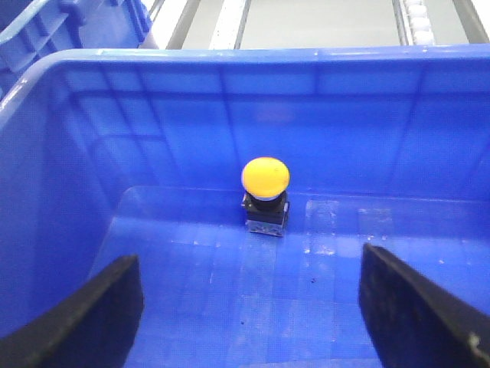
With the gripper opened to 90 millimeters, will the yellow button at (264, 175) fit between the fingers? yes
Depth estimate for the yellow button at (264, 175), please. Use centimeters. The camera is 30.2 centimeters from the yellow button at (264, 175).
